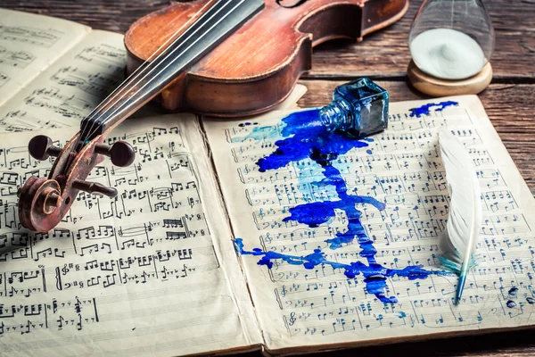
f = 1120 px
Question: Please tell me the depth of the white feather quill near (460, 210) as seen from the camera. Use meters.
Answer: About 1.002 metres.

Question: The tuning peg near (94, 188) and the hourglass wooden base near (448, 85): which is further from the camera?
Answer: The hourglass wooden base.

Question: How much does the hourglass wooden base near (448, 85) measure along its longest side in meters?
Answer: About 0.083 metres.

